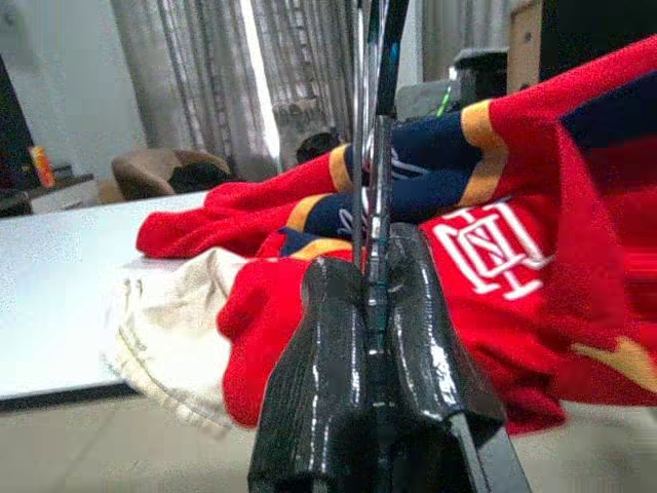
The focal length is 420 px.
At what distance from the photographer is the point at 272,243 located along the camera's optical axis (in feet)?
1.073

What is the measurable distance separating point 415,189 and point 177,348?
194 millimetres

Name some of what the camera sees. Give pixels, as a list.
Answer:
- thin metal hanger (372, 123)

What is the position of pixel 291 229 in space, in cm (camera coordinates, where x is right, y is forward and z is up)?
(-3.2, 33.3, 1.2)

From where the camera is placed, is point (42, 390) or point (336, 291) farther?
point (42, 390)

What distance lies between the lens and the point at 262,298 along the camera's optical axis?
239mm

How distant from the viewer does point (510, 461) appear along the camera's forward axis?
62mm

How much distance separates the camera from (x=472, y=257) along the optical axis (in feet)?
0.805

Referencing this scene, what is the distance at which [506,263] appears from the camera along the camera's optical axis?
23.9 centimetres

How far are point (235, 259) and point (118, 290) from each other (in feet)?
0.561

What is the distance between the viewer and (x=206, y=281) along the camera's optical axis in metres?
0.305

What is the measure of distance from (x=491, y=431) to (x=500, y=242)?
0.668 ft

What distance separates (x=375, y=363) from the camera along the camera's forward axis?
68mm

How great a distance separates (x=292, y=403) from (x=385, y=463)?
0.016 m

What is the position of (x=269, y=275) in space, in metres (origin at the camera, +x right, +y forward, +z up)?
(-0.037, 0.252, -0.018)

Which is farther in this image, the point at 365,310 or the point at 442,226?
the point at 442,226

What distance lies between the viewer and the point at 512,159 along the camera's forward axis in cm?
26.2

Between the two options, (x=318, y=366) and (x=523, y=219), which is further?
(x=523, y=219)
